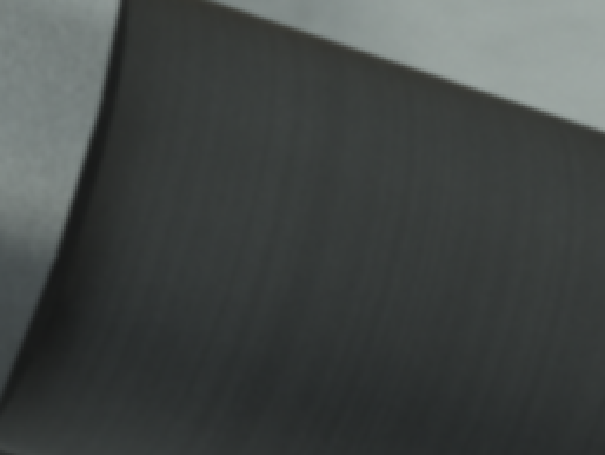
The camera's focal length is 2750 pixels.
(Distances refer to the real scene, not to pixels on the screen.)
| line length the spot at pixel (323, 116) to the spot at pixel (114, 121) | 2.2 cm |
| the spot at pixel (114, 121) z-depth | 25.3 cm |
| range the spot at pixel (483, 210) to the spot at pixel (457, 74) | 41.6 cm |
